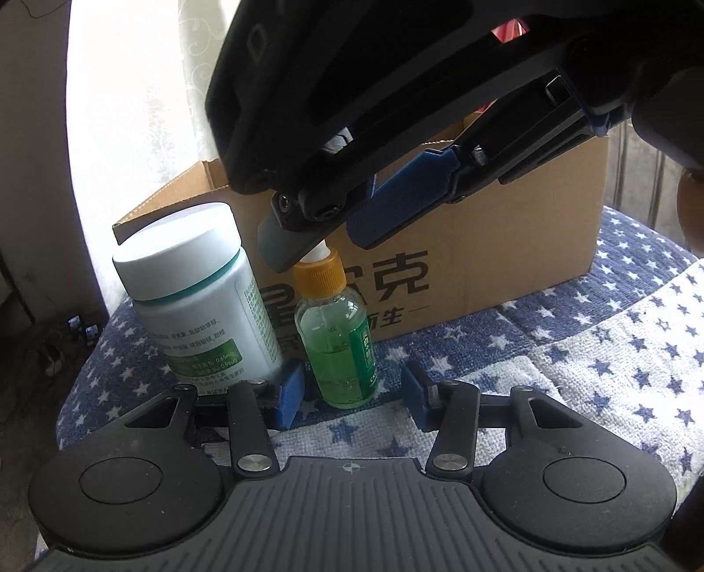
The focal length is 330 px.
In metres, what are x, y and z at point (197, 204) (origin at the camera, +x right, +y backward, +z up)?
(-0.067, -0.128, 0.037)

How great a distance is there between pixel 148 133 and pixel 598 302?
64.0 centimetres

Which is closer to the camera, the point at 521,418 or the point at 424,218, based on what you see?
the point at 521,418

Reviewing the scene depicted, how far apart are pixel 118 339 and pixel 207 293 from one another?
0.706ft

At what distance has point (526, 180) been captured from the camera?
15.7 centimetres

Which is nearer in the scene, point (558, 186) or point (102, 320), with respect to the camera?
point (558, 186)

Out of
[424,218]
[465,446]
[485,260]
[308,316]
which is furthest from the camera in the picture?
[485,260]

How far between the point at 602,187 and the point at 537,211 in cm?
6.9

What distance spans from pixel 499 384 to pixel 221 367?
0.128 meters

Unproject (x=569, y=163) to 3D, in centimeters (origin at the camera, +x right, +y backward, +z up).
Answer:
(13.0, -15.6, 7.6)

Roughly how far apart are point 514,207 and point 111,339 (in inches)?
13.12

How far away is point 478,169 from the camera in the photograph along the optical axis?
9.5 cm

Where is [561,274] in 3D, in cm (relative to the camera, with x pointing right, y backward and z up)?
(15.1, -20.5, 1.1)

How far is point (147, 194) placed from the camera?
46.8 centimetres

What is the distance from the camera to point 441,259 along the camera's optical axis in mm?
173

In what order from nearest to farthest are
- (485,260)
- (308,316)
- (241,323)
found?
(241,323), (308,316), (485,260)

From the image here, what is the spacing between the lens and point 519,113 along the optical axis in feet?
0.260

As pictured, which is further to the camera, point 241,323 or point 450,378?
point 450,378

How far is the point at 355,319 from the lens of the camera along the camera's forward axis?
13.5 centimetres

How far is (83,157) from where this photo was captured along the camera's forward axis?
267 millimetres

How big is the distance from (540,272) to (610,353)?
0.075 meters

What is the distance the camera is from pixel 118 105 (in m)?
0.339

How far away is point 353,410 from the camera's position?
15.4cm
